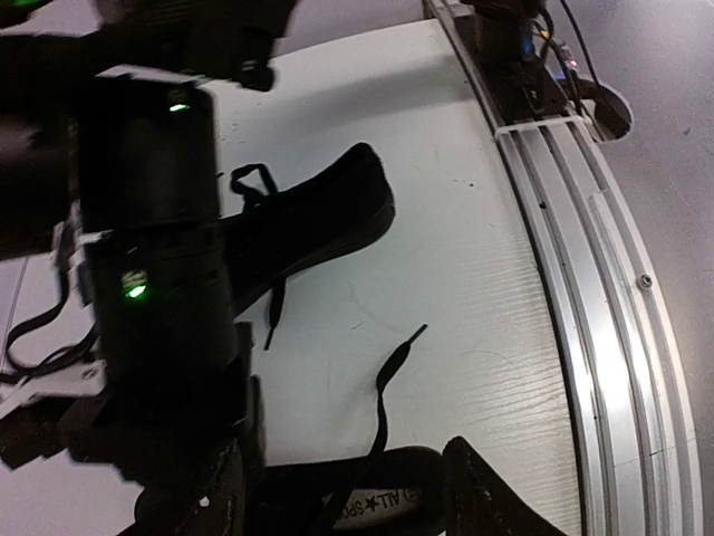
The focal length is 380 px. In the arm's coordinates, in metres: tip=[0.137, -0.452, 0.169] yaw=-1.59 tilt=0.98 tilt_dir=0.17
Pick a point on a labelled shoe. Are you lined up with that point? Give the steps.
Labelled shoe: pixel (395, 501)
Spot straight below the gripper: (409, 452)
Gap right in the picture ~ -0.009 m
Gap up in the picture ~ -0.031 m
Picture right, in the arm's axes = (cos(yaw), sin(yaw)) = (cos(-1.59), sin(-1.59)) = (-0.019, -1.000)
Picture up, in the arm's axes = (-sin(yaw), cos(yaw)) = (1.000, -0.019)
Move = gap right * picture right + gap up * picture up = -0.009 * (-0.019, -1.000) + (-0.031) * (1.000, -0.019) = (-0.031, 0.010) m
New position = tip + move = (0.137, -0.452) + (-0.031, 0.010) = (0.106, -0.442) m
Distance to move = sqrt((-0.031)**2 + 0.010**2) = 0.033 m
Lined up (within 0.02 m)? 0.033 >= 0.02, so no
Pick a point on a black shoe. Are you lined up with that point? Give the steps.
Black shoe: pixel (293, 229)
Spot straight below the gripper: (409, 452)
Gap right in the picture ~ -0.073 m
Gap up in the picture ~ 0.158 m
Picture right, in the arm's axes = (cos(yaw), sin(yaw)) = (cos(-1.59), sin(-1.59)) = (-0.019, -1.000)
Picture up, in the arm's axes = (-sin(yaw), cos(yaw)) = (1.000, -0.019)
Move = gap right * picture right + gap up * picture up = -0.073 * (-0.019, -1.000) + 0.158 * (1.000, -0.019) = (0.159, 0.070) m
New position = tip + move = (0.137, -0.452) + (0.159, 0.070) = (0.296, -0.382) m
Distance to move = sqrt(0.159**2 + 0.070**2) = 0.174 m
Lined up (within 0.02 m)? 0.174 >= 0.02, so no
